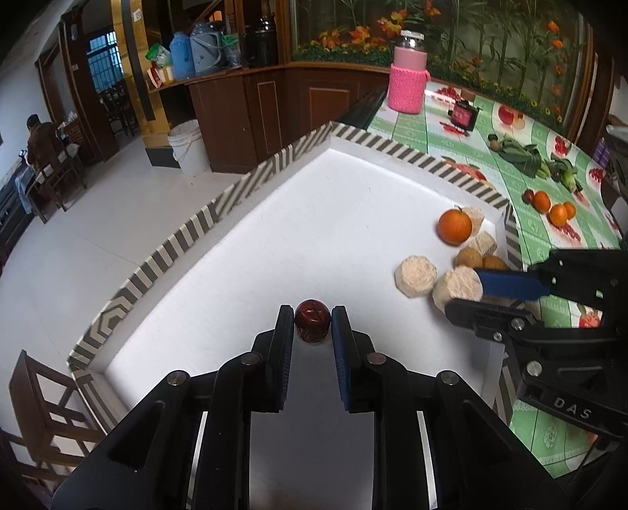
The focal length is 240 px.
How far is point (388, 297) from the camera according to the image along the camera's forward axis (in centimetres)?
15.9

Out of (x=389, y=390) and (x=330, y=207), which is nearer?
(x=389, y=390)

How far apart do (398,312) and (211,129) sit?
1.625m

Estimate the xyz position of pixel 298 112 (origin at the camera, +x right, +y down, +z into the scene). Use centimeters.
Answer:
(-7.7, -86.9, 128.0)

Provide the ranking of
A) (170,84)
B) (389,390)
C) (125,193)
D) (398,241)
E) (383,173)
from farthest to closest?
(125,193) → (170,84) → (383,173) → (398,241) → (389,390)

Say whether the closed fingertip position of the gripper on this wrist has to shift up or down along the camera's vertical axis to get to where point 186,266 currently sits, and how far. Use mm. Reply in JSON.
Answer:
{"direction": "up", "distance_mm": 28}

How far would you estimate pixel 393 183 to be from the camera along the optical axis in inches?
9.45

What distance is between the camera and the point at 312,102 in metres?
1.198

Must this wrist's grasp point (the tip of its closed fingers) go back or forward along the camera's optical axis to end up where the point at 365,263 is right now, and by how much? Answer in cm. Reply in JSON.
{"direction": "forward", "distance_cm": 4.6}

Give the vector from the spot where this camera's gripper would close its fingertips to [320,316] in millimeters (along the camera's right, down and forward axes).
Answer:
(5, -4, -10)

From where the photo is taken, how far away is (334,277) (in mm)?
168

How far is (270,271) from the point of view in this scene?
0.553 feet

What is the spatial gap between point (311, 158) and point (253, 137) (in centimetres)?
130.3

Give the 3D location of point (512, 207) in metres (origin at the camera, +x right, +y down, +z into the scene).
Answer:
(0.209, -0.051, 0.184)

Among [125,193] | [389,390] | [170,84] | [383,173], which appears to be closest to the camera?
[389,390]

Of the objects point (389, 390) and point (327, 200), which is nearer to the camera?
point (389, 390)

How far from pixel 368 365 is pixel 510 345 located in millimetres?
72

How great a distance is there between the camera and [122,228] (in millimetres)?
1326

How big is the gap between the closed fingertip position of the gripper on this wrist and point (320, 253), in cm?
6.2

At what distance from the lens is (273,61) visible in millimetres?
1017

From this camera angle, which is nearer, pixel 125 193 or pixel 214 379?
pixel 214 379

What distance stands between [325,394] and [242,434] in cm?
8.3

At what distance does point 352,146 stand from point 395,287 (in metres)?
0.177

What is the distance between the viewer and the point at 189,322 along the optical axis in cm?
14.1

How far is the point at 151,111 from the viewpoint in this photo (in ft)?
4.444

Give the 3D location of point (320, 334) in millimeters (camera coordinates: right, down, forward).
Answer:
(5, 41, 123)

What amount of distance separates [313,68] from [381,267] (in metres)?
1.333
